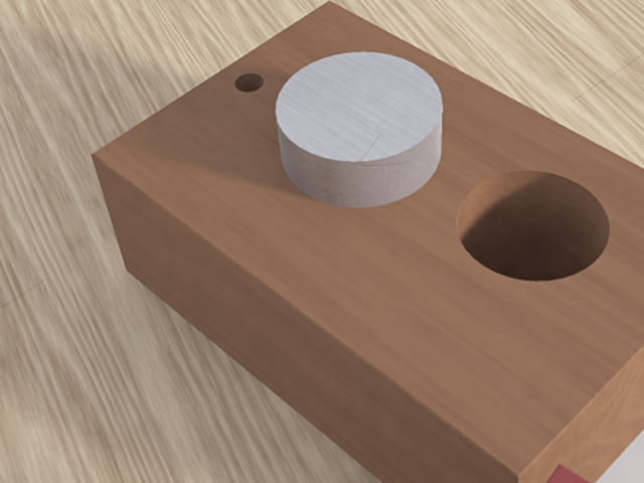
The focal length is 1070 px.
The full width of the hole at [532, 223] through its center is 1.5 inches.
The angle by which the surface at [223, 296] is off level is 90°.
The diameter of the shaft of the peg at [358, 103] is 1.7 inches.
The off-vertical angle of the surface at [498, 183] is 0°.
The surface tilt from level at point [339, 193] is 90°.
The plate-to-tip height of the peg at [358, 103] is 0.7 inches.
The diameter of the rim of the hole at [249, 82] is 0.3 inches.
